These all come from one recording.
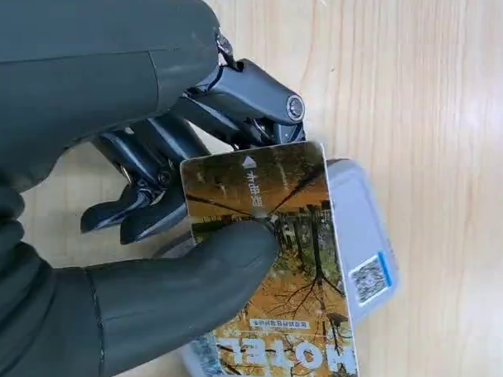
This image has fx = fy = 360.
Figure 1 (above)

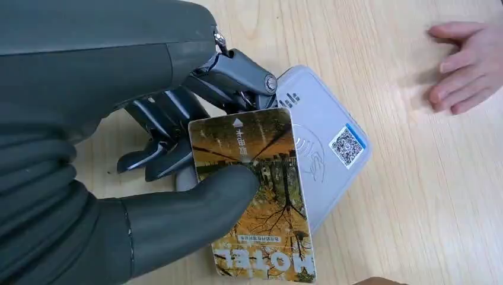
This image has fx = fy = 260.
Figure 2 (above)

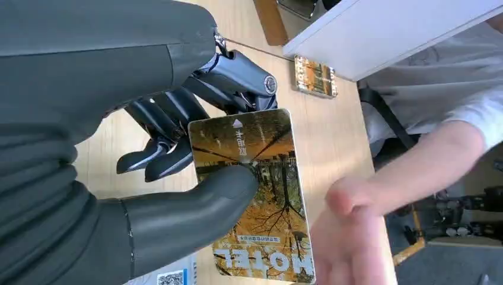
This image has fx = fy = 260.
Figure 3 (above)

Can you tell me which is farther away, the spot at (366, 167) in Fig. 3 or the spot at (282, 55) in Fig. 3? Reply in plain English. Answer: The spot at (366, 167) in Fig. 3 is more distant.
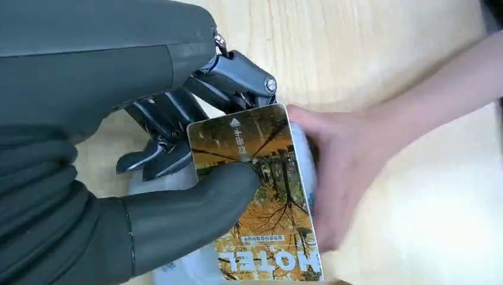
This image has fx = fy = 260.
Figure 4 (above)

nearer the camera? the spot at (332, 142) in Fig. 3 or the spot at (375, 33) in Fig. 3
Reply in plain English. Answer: It's the spot at (375, 33) in Fig. 3.
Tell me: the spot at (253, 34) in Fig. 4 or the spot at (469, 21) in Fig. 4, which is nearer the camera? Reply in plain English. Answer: The spot at (253, 34) in Fig. 4, by the look of it.
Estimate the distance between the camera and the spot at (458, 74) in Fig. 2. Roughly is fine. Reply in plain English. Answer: Approximately 261mm.
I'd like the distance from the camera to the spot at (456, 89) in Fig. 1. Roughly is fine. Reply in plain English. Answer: Close to 247mm.
